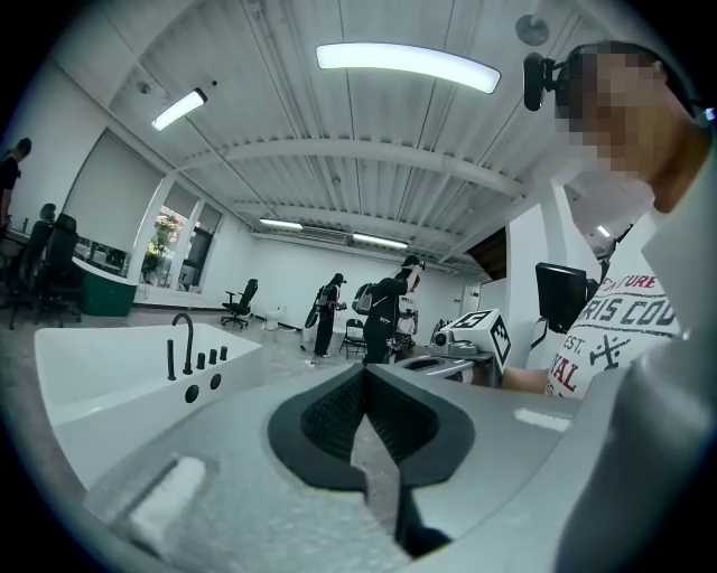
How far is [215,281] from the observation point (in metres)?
3.560

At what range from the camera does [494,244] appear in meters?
2.638

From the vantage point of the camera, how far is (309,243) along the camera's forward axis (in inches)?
173.04

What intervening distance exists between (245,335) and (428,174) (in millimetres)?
4138

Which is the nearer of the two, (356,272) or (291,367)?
(291,367)

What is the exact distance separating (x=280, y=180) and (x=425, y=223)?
2.783 m

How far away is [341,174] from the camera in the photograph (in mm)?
2228

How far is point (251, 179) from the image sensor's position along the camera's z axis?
2.580 meters

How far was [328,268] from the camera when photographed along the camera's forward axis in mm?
4452

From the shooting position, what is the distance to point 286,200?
10.586 ft

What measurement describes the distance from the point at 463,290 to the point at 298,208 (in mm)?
4677

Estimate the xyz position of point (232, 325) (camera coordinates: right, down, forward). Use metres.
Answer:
(-2.885, 0.972, 3.189)

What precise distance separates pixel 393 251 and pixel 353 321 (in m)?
2.143

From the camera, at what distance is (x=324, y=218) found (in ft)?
10.892

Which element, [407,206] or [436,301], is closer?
[407,206]

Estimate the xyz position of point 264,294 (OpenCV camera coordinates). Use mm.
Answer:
(-2742, 371, 4420)

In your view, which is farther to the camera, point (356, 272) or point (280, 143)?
point (356, 272)

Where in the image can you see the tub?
(102,382)
